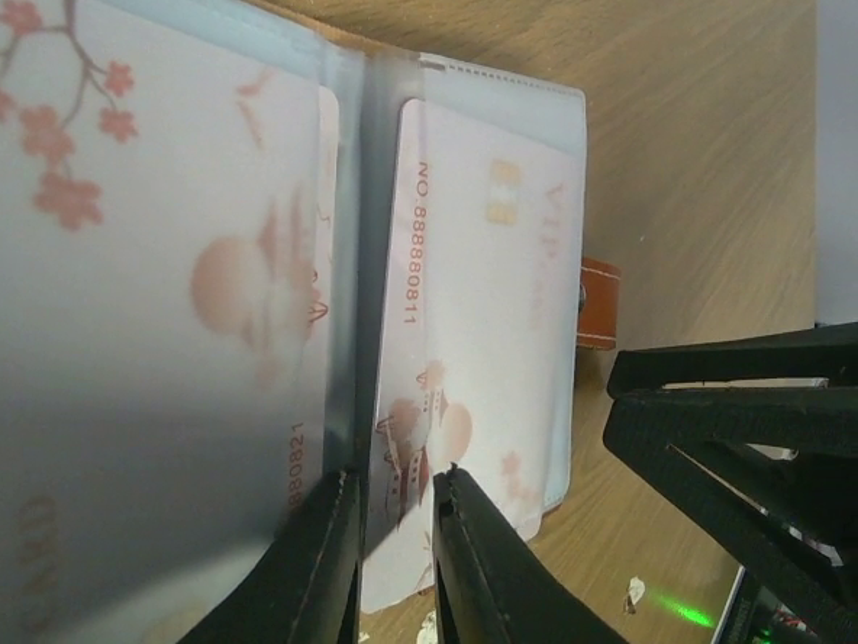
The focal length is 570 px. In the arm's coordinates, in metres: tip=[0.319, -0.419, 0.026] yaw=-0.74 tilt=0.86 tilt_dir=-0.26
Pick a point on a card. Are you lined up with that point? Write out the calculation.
Card: at (486, 224)
Spot straight below the gripper: (392, 504)
Error right in the image ~ 0.021 m
Error up in the image ~ 0.047 m
Image right, in the arm's axes = (cos(yaw), sin(yaw)) = (cos(-0.74), sin(-0.74)) = (0.738, -0.674)
Image up, in the arm's axes = (-sin(yaw), cos(yaw)) = (0.674, 0.738)
Move = error right * image right + error up * image up = 0.021 * (0.738, -0.674) + 0.047 * (0.674, 0.738) = (0.047, 0.021) m
Target = tip + move = (0.319, -0.419) + (0.047, 0.021) = (0.366, -0.398) m
Distance to move = sqrt(0.047**2 + 0.021**2) = 0.051 m
Lined up (within 0.02 m)? 0.051 >= 0.02, so no
